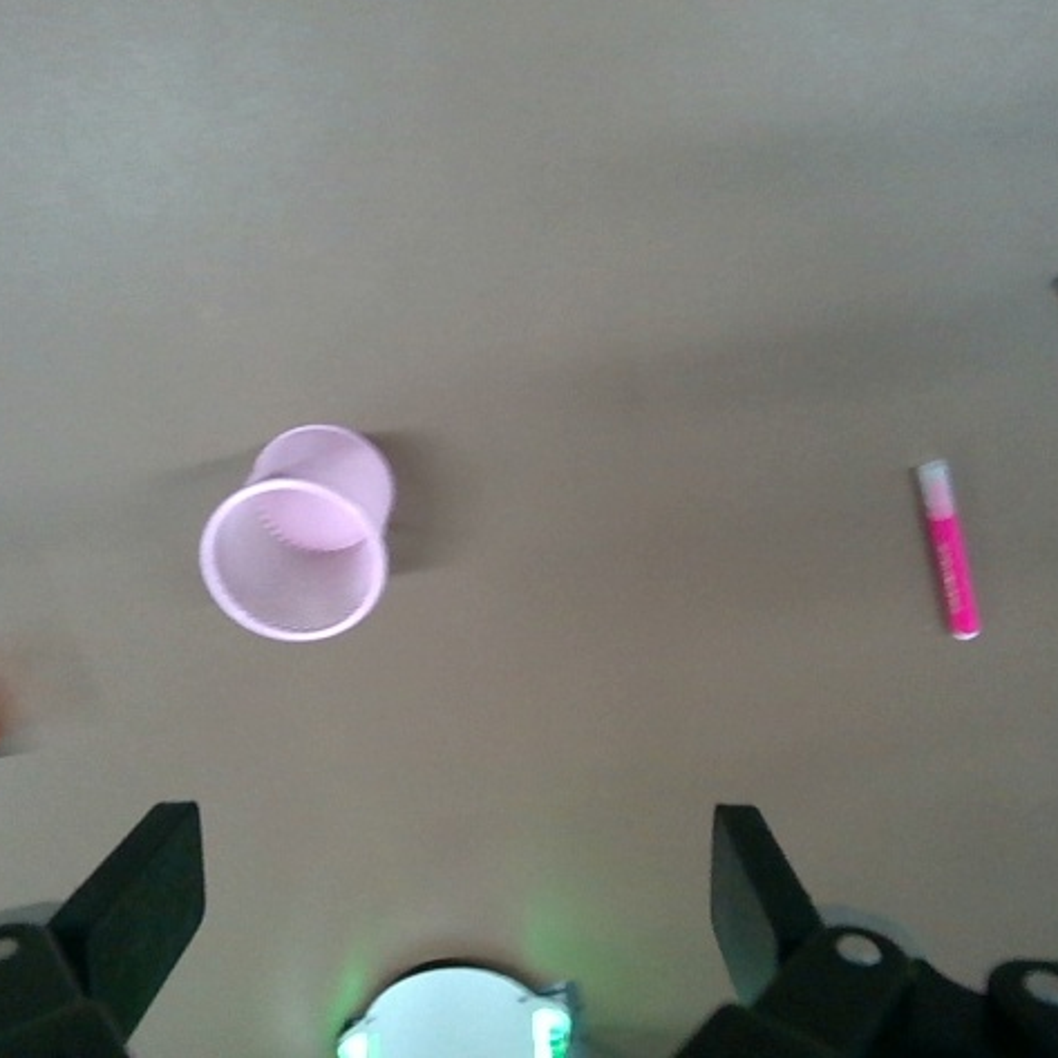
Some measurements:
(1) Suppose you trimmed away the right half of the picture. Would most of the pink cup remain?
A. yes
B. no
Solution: A
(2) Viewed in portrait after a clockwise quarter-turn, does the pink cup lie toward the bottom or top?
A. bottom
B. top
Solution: B
